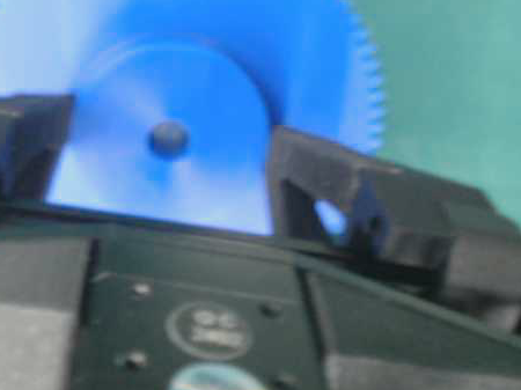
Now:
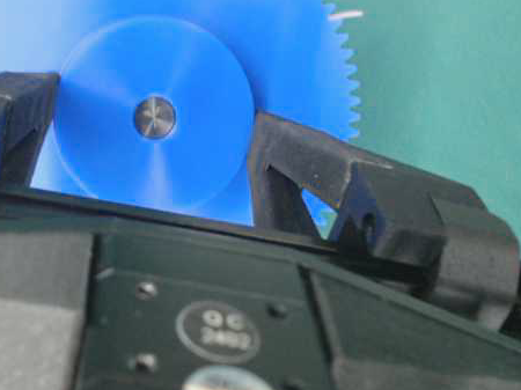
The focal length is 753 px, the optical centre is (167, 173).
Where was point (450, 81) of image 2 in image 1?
out of view
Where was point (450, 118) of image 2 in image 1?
[492, 26]
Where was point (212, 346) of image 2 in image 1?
moved
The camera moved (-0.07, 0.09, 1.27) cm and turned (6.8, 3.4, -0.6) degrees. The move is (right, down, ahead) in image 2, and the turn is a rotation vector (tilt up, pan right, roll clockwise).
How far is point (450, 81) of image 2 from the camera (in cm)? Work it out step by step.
Match in image 1: out of view, so can't triangulate
Depth ≈ 28.0 cm
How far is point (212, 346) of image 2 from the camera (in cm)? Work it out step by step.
Match in image 1: it moved, so can't triangulate
Depth ≈ 8.8 cm
